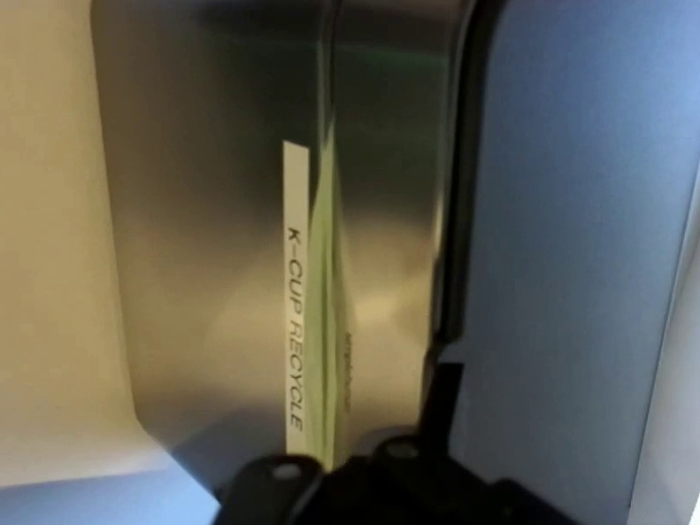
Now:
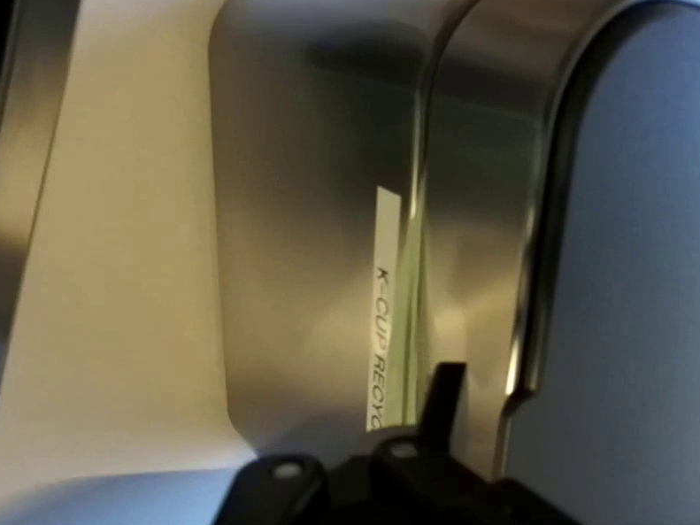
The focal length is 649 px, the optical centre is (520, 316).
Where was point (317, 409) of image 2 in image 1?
[232, 392]
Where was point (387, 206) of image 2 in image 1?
[294, 160]
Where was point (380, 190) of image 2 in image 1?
[286, 145]
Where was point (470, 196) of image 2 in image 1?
[379, 144]
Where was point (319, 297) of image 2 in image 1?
[228, 272]
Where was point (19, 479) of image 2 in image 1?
out of view
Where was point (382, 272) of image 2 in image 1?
[294, 232]
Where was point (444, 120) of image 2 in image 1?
[348, 68]
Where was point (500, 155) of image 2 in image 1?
[407, 97]
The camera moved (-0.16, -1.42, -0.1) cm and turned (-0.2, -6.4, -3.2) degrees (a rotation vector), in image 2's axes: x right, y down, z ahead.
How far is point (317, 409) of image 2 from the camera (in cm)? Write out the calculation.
In image 1: (232, 392)
Lens distortion: small
Without the rotation = (232, 392) rotated by (0.2, 6.4, 3.2) degrees = (312, 373)
Parallax in y = 373 - 409 = -36 px
Pixels from centre = 373 - 316 = 57 px
Depth = (focal length * move down - pixels from centre * move ahead) / parallax = (649 * (-1.42) - 57 * (-0.1)) / (-36) = (-921.58 - (-5.7)) / (-36) = -915.88 / (-36) = 25.4 cm
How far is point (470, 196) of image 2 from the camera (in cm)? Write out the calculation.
In image 1: (379, 144)
Lens distortion: small
Without the rotation = (379, 144) rotated by (0.2, 6.4, 3.2) degrees = (463, 139)
Parallax in y = 139 - 196 = -57 px
Pixels from centre = 139 - 316 = -177 px
Depth = (focal length * move down - pixels from centre * move ahead) / parallax = (649 * (-1.42) - (-177) * (-0.1)) / (-57) = (-921.58 - 17.7) / (-57) = -939.28 / (-57) = 16.5 cm
